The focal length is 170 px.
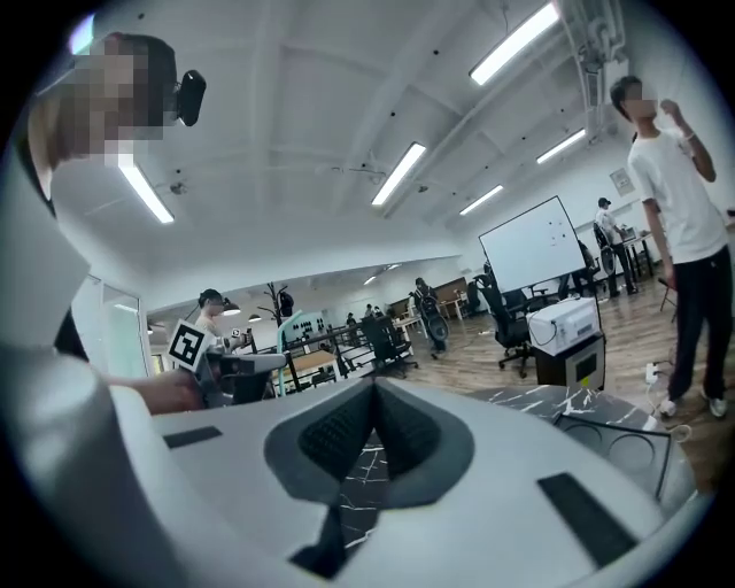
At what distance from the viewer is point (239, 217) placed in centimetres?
287.2

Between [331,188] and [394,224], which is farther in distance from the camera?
[394,224]

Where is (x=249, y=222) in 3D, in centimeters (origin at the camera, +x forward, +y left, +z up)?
(293.6, 246.2, 141.0)

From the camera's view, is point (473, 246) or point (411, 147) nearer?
point (411, 147)

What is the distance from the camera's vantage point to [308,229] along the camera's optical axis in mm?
3382

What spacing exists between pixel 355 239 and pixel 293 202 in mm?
1561

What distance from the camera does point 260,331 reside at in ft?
21.356

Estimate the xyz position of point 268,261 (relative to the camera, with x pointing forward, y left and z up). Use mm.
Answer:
(2926, 1933, 574)

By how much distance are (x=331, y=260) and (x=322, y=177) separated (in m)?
1.601

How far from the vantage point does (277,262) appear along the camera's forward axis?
2986 mm

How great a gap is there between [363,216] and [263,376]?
427.6 centimetres

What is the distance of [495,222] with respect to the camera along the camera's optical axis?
4201mm

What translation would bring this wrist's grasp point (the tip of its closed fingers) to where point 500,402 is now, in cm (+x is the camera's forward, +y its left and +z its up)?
(32.5, -42.6, -30.9)

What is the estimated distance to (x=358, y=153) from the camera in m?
2.395

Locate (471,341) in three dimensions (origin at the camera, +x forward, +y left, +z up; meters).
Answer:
(3.170, -2.022, -1.010)

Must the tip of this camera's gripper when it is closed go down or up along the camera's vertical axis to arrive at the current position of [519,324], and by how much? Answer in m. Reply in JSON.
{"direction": "down", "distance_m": 0.302}

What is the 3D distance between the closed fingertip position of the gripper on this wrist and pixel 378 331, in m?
3.001

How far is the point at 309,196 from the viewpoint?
3.202m

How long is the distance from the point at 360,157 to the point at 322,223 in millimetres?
1571

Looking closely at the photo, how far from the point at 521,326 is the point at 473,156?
3.510 m

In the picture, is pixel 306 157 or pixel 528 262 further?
pixel 306 157

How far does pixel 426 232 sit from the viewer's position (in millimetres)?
4851

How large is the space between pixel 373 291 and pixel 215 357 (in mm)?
5069

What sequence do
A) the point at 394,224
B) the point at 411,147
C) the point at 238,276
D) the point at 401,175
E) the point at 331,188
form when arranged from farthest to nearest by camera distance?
the point at 394,224
the point at 331,188
the point at 238,276
the point at 401,175
the point at 411,147

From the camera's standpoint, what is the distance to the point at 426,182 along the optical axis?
335.2cm

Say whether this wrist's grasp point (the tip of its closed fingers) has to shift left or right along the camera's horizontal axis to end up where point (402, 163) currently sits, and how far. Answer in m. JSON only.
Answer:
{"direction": "right", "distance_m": 0.413}

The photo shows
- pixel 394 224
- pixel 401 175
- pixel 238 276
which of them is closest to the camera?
pixel 401 175
